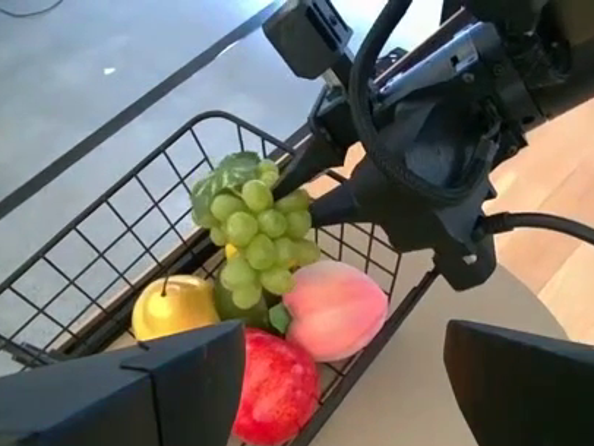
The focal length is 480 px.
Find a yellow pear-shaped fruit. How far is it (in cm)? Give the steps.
Position in the image: (174, 309)
Endpoints: (132, 315), (212, 295)
Size in the image = √((212 - 132)² + (315 - 295)²) = 82 px
Actual size ≈ 6.1 cm
Depth = focal length × actual size / size in the image = 480 × 6.1 / 82 = 35.7 cm
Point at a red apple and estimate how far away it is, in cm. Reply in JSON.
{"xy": [283, 380], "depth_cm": 32.1}
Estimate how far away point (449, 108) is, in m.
0.224
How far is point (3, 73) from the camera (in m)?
2.033
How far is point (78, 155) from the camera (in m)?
1.744
